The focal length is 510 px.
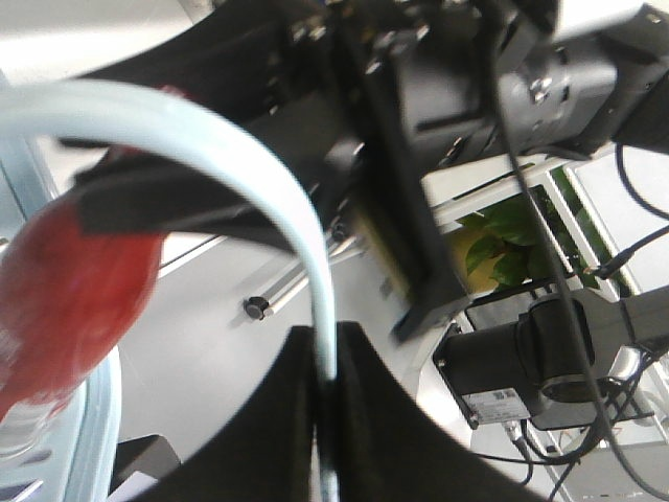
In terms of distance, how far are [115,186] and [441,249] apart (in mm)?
91

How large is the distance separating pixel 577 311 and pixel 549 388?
7.9cm

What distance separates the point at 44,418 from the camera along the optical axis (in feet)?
0.612

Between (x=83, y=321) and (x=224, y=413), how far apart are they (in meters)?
1.135

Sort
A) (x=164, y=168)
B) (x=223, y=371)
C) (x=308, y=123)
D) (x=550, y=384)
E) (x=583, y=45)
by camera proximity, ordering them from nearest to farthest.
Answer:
(x=164, y=168), (x=308, y=123), (x=583, y=45), (x=550, y=384), (x=223, y=371)

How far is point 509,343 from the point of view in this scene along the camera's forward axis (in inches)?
20.95

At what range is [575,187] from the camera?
1117 mm

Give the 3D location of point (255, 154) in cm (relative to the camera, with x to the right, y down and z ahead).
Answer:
(-1.2, -1.3, 9.4)

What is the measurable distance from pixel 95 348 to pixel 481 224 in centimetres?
183.8

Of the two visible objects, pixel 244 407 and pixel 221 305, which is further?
pixel 221 305

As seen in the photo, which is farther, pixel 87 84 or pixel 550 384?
pixel 550 384

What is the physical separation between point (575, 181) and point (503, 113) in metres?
1.045

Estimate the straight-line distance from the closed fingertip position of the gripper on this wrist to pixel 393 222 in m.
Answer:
0.057

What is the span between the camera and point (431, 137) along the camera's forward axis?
0.172m

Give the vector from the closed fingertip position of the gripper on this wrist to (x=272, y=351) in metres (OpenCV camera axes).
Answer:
(-0.130, 0.303, 1.256)

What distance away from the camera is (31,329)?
0.505ft

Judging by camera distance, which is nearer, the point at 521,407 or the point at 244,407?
the point at 244,407

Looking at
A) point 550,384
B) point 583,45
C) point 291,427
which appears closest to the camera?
point 291,427

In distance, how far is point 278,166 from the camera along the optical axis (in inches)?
3.87

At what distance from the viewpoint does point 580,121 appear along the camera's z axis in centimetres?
22.6

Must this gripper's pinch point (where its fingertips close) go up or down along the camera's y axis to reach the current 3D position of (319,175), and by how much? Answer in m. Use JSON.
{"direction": "up", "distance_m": 0.045}

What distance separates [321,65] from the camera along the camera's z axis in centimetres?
16.9

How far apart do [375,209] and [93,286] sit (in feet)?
0.293

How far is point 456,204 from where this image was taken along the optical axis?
1.272 m

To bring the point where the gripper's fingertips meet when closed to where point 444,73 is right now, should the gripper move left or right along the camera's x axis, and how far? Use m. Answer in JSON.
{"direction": "right", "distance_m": 0.040}

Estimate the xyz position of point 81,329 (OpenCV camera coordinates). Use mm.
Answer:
(-71, 31, 155)

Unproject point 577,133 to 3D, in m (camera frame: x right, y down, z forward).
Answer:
(0.113, -0.041, 0.232)
